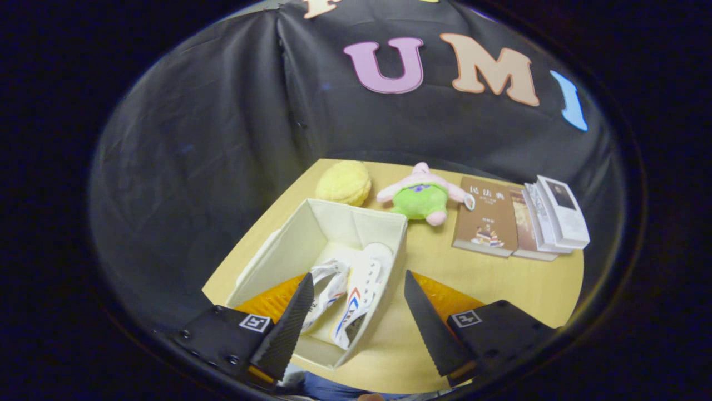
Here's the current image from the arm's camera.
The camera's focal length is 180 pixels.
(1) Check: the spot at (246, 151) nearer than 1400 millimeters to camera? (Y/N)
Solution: Y
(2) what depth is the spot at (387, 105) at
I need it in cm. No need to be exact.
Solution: Somewhere near 64 centimeters.
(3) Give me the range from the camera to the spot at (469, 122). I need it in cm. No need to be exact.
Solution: Estimated at 54 centimeters.
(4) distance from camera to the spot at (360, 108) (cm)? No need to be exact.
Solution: Around 70 centimeters.
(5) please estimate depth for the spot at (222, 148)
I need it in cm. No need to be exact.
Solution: Approximately 56 centimeters.
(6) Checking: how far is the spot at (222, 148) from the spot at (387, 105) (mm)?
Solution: Approximately 726 millimeters.
